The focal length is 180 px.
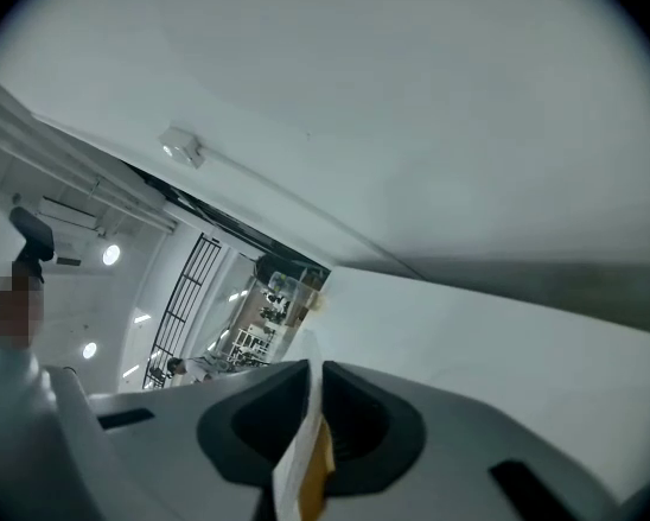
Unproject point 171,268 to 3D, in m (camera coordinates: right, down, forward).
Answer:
(-4.877, 0.196, 4.634)

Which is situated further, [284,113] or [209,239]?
[209,239]

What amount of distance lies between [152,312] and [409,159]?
7484mm

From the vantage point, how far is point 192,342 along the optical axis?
14.767 ft

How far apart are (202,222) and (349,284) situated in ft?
16.30

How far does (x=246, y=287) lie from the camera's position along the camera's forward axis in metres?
5.33

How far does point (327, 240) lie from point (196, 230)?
599.2 centimetres

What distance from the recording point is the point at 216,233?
4.12m

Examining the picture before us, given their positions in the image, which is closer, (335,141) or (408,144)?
(408,144)

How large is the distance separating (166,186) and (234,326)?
4.38 meters

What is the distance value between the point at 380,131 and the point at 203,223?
5.14 meters

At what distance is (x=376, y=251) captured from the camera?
1.270 feet

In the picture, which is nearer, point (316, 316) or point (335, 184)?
point (335, 184)

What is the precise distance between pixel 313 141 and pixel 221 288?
5.93 meters

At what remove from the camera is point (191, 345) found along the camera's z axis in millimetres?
4481

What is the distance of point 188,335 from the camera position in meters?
4.52

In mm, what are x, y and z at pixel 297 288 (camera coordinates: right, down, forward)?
(-87, 89, 553)

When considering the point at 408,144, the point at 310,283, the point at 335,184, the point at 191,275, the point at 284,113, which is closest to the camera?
the point at 408,144

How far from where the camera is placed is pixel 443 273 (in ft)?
1.06

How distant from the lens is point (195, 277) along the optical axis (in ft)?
15.72

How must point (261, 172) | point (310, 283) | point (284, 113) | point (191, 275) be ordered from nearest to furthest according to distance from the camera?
point (284, 113)
point (261, 172)
point (310, 283)
point (191, 275)

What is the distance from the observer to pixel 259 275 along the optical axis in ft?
10.67

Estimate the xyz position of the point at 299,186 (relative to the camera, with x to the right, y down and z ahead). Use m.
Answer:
(-0.044, -0.130, 0.303)
